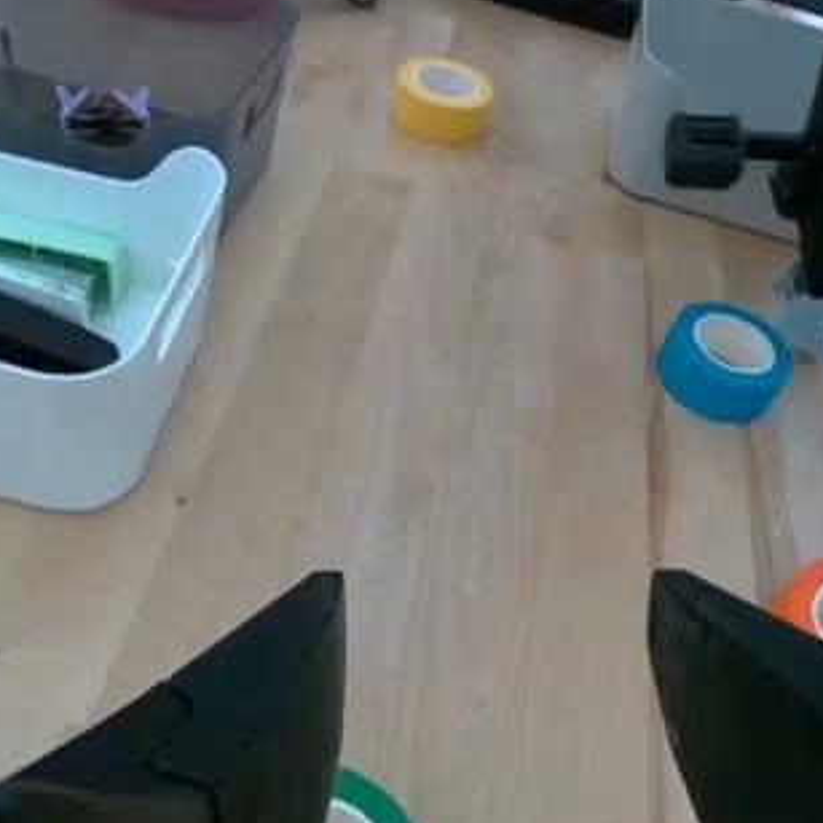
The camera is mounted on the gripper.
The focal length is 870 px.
The real width of the yellow tape at (446, 95) is roughly 6 cm.
As far as I can tell, the yellow tape at (446, 95) is 55 cm from the camera.
